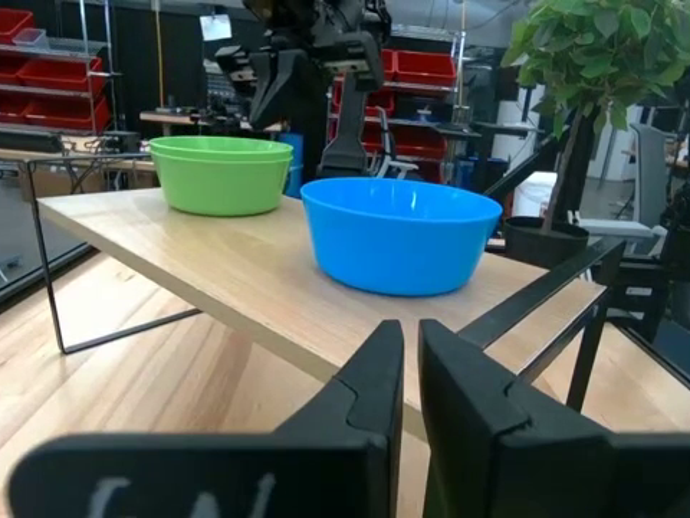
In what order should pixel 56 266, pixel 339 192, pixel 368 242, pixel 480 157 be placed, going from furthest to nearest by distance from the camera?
1. pixel 480 157
2. pixel 56 266
3. pixel 339 192
4. pixel 368 242

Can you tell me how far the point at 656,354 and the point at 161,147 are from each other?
566 millimetres

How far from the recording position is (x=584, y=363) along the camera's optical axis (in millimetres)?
295

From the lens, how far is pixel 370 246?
23.8cm

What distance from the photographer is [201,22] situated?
3689 mm

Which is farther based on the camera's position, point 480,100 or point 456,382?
point 480,100

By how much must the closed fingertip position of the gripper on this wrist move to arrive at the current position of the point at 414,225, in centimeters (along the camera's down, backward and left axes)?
(-3.6, -11.6, -1.8)

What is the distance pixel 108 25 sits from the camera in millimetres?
3631

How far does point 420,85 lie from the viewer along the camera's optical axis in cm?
360.8

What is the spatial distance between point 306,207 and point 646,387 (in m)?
0.413

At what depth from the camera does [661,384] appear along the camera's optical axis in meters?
0.459

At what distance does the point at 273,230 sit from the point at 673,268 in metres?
0.766

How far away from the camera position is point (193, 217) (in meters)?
0.376

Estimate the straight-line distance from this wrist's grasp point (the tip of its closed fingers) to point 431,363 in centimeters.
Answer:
1.9

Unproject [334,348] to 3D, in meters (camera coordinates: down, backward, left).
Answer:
(0.038, -0.197, 0.004)

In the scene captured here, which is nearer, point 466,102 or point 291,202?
point 291,202

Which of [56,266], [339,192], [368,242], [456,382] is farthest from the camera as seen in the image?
[56,266]

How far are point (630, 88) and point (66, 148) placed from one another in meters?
2.015

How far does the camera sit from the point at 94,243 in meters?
0.323

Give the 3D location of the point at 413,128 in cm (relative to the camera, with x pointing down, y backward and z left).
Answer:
(-103.1, -367.8, -54.6)

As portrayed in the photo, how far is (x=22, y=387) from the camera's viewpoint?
41.2 cm

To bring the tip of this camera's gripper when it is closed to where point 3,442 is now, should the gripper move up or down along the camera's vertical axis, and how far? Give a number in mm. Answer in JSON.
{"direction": "down", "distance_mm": 114}

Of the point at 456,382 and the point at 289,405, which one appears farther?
the point at 289,405

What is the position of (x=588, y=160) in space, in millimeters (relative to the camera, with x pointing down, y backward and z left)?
(-142, -652, -353)

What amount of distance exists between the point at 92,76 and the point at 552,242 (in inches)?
156.04

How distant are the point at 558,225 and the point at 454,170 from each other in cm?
296.7

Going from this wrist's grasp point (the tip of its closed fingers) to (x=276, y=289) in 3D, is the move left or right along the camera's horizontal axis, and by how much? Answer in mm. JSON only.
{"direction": "left", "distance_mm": 52}
